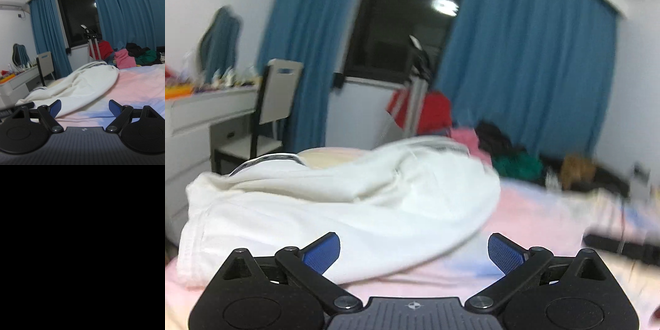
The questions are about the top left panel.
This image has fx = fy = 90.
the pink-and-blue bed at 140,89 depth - 1.4 ft
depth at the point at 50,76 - 7.4 ft
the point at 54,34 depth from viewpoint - 6.2 ft
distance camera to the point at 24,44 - 6.0 ft
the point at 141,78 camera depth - 1.6 ft
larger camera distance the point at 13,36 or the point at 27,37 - the point at 27,37
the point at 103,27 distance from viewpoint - 4.9 ft
